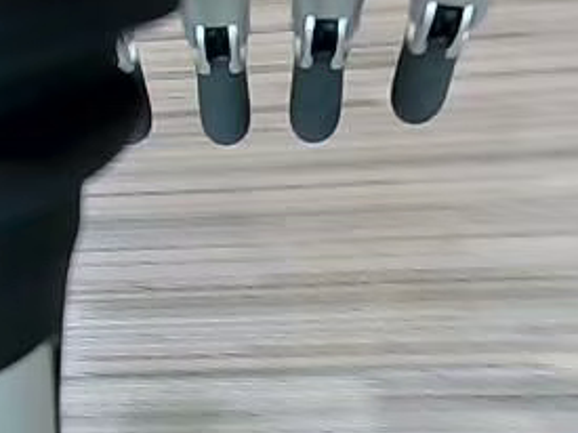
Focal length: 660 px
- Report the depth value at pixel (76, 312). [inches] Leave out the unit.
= 24.1
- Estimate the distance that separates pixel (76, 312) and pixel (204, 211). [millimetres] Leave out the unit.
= 160
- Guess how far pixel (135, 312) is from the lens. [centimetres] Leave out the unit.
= 61.2
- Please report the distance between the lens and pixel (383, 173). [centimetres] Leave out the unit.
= 67.5
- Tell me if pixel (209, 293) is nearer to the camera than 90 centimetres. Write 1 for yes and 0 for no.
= 1
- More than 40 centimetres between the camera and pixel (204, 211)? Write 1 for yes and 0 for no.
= 1
